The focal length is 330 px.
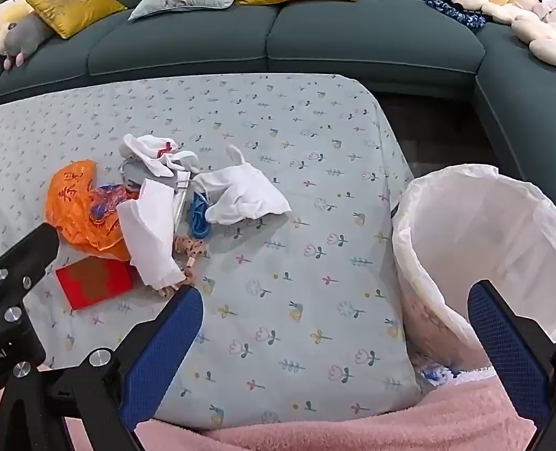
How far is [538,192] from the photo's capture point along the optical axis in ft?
1.118

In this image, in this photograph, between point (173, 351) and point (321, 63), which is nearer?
point (173, 351)

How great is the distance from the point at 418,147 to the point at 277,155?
0.811 meters

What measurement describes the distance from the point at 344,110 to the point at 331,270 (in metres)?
0.293

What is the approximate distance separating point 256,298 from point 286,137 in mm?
253

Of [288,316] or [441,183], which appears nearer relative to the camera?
[288,316]

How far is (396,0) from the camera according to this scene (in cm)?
94.9

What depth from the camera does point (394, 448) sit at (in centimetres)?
19.0

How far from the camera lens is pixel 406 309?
327 mm

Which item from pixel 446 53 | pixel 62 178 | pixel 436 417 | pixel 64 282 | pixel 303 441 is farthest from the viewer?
pixel 446 53

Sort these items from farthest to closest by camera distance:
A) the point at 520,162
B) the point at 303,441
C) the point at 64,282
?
the point at 520,162 > the point at 64,282 > the point at 303,441

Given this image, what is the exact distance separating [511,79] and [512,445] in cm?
90.9

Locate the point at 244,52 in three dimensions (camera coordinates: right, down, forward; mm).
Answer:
(-120, -525, 909)

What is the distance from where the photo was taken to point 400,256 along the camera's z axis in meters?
0.310

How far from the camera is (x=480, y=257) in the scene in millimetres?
455

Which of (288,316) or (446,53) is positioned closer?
(288,316)

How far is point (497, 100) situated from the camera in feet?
2.299

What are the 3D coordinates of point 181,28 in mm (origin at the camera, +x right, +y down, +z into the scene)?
(-350, -632, 917)

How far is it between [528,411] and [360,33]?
3.317 feet

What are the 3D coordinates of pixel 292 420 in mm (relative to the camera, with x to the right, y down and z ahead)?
(6, 176, 260)

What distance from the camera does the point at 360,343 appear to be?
0.969 ft

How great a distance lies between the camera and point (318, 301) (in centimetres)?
32.7

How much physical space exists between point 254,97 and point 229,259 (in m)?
0.319
